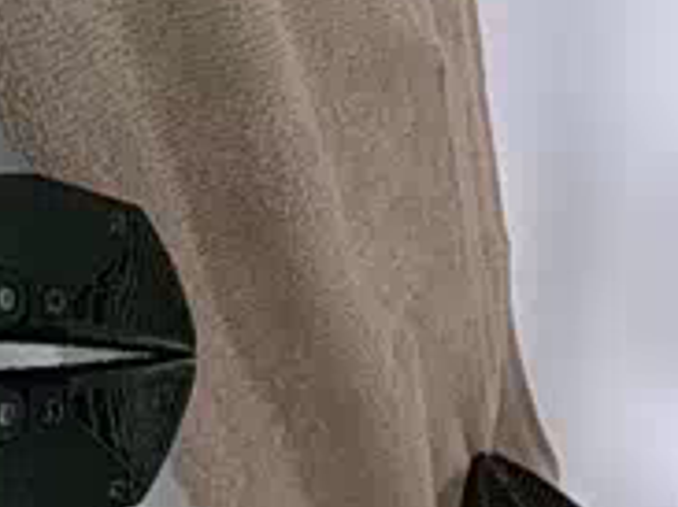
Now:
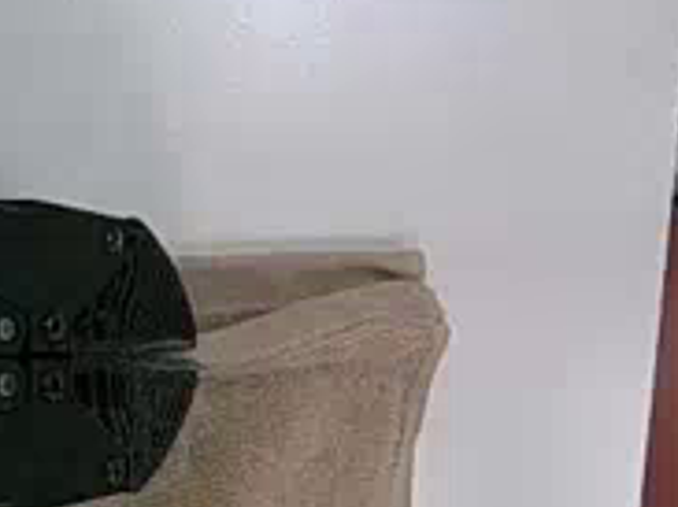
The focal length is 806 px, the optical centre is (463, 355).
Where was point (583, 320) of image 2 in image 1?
out of view
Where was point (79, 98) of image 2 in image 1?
out of view
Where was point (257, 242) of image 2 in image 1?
out of view
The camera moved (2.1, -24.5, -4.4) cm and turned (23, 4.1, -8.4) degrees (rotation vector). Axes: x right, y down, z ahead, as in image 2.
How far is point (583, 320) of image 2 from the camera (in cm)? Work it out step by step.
Match in image 1: out of view, so can't triangulate
Depth by eye ~ 39.5 cm
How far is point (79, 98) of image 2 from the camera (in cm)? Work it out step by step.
Match in image 1: out of view, so can't triangulate
Depth by eye ~ 19.5 cm
